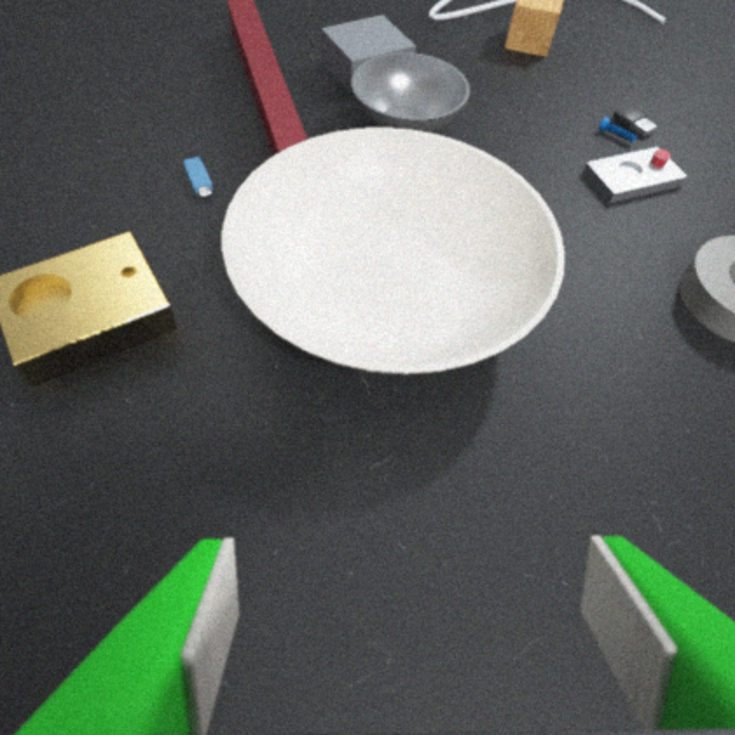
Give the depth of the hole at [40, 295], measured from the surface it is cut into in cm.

0.9

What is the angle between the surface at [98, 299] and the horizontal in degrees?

0

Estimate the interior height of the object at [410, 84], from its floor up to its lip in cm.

2.9

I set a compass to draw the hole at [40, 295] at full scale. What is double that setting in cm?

3.0

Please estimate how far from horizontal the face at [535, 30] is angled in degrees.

90

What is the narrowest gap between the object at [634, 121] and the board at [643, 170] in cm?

2.2

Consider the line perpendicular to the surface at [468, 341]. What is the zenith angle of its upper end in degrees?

40

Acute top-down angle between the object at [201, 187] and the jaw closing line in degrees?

66

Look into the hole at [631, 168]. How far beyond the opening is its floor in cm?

0.4

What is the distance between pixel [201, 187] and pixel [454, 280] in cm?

17.6

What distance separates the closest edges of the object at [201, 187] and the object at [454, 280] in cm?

5.6

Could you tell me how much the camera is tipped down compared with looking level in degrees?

56

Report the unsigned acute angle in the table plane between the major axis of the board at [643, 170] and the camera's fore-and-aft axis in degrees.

65

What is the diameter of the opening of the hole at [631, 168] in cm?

1.7

